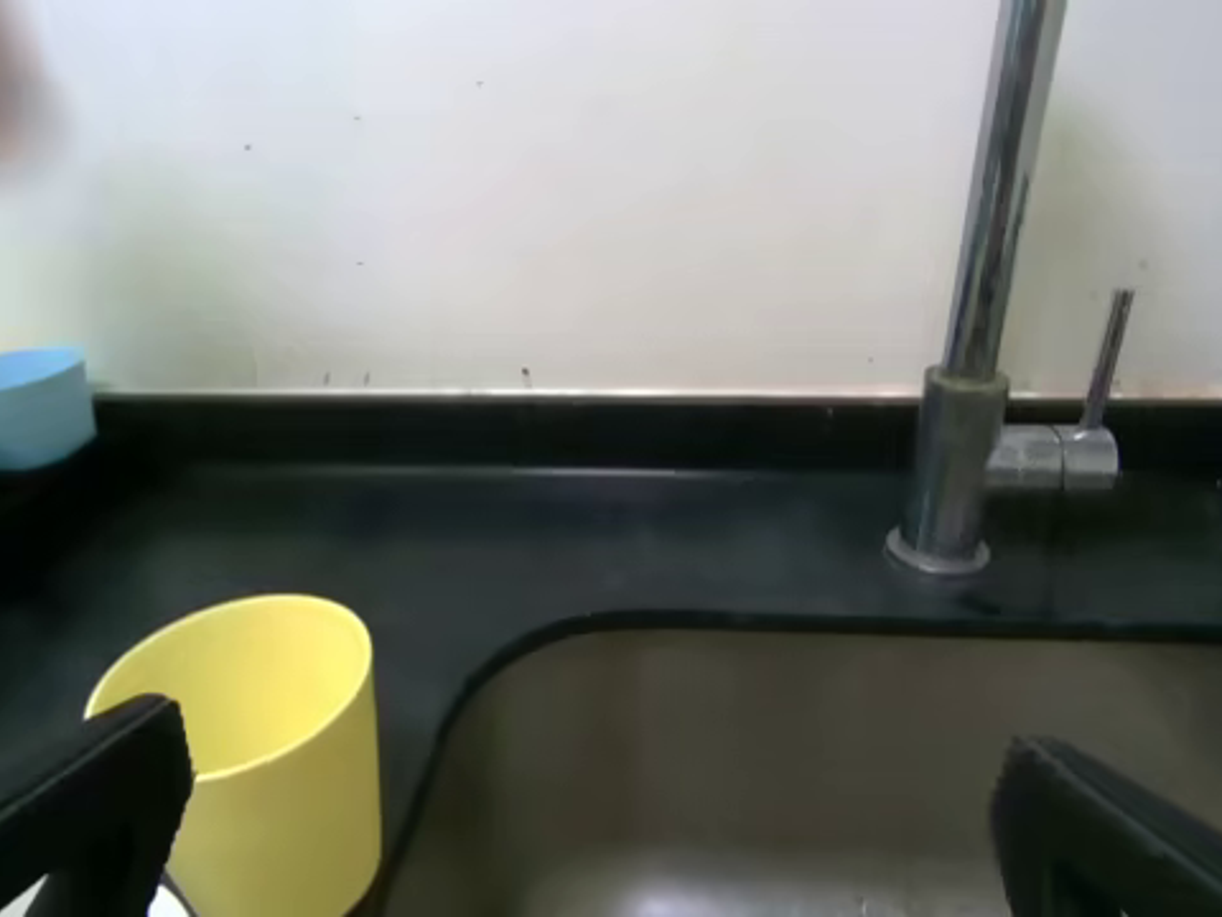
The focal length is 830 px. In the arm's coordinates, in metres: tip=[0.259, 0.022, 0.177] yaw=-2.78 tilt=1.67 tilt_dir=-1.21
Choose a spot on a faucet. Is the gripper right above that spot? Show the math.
Faucet: pixel (989, 281)
Where the gripper would land: below the picture
Error right in the picture ~ 0.135 m
Error up in the picture ~ 0.255 m
Picture right, in the arm's axes = (cos(yaw), sin(yaw)) = (cos(-2.78), sin(-2.78)) = (-0.935, -0.354)
Picture up, in the arm's axes = (-sin(yaw), cos(yaw)) = (0.354, -0.935)
Move = error right * picture right + error up * picture up = 0.135 * (-0.935, -0.354) + 0.255 * (0.354, -0.935) = (-0.036, -0.286) m
Target = tip + move = (0.259, 0.022) + (-0.036, -0.286) = (0.223, -0.264) m
Distance to move = sqrt((-0.036)**2 + (-0.286)**2) = 0.288 m
Lined up (within 0.02 m)? 0.288 >= 0.02, so no
